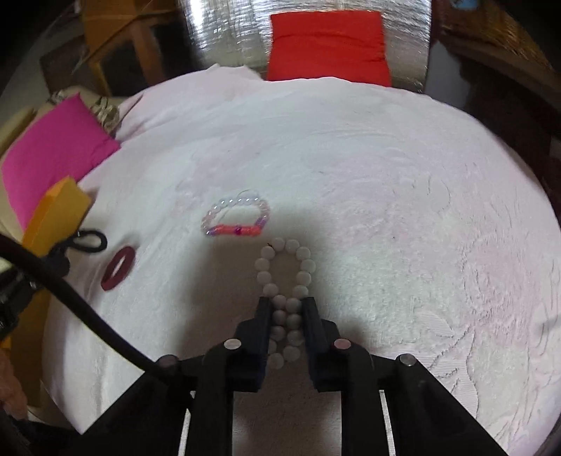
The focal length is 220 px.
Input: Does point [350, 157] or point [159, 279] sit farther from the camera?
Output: point [350, 157]
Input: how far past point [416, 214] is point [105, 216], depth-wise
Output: 6.1 cm
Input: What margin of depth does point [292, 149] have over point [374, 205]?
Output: 5.4 cm
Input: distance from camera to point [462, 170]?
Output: 18.6 cm
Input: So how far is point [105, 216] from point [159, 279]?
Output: 17.1 cm
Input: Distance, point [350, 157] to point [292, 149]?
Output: 6.3 cm
